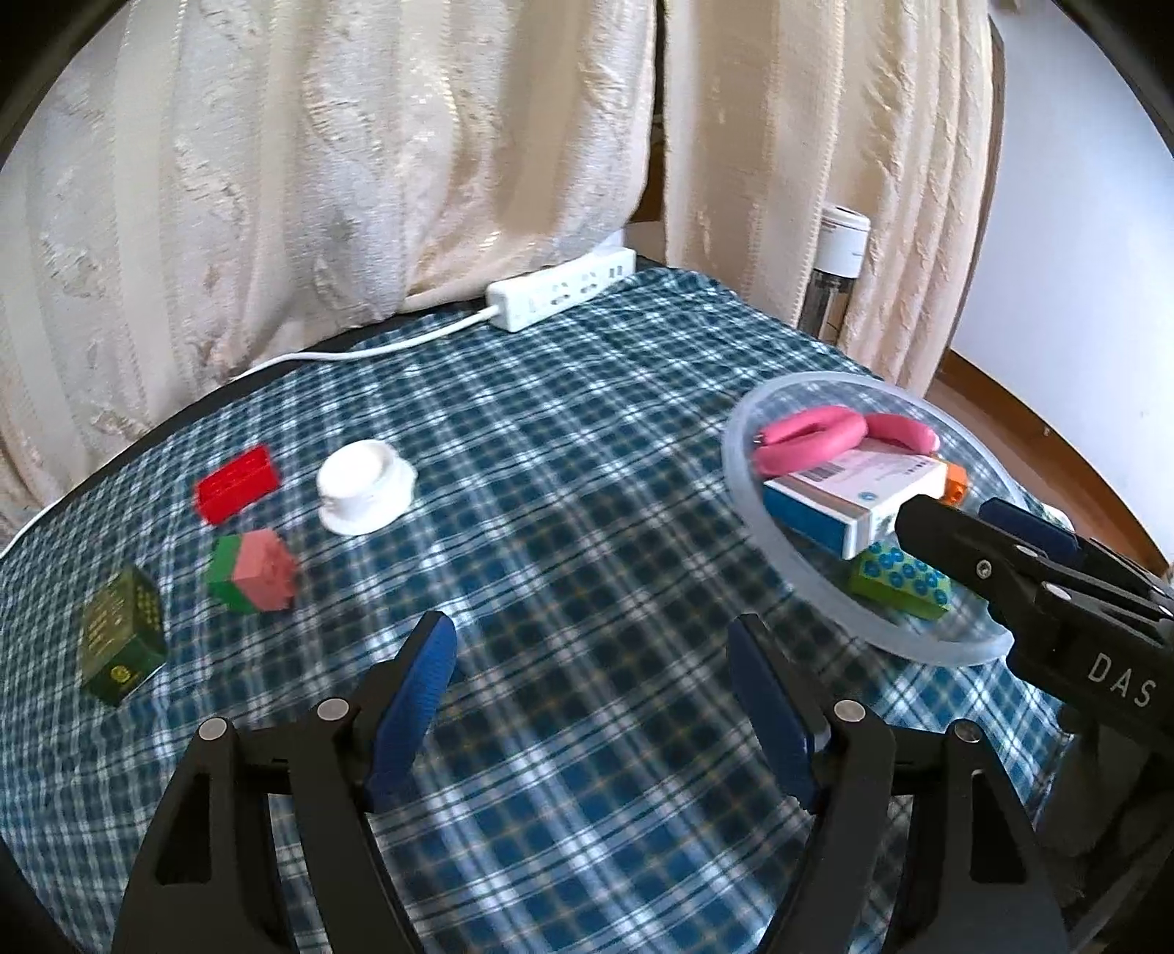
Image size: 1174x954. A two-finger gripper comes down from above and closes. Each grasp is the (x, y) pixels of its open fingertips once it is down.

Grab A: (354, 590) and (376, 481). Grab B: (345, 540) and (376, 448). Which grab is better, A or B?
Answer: B

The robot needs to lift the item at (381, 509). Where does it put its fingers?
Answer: [[313, 518], [422, 462]]

